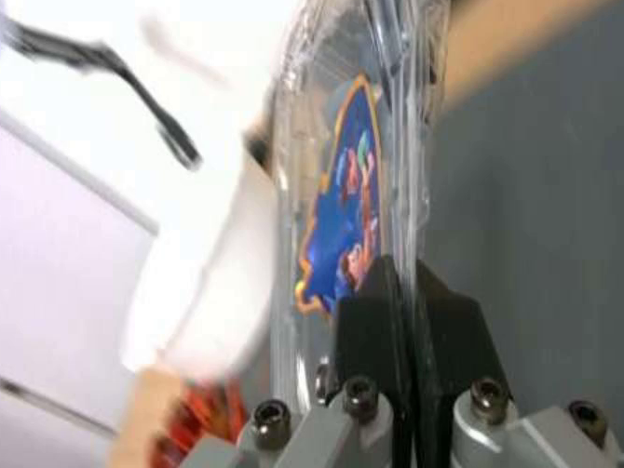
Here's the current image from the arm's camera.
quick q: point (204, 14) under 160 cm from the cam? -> Yep.
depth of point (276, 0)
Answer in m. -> 0.662 m.
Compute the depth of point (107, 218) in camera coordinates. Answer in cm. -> 125.1 cm.
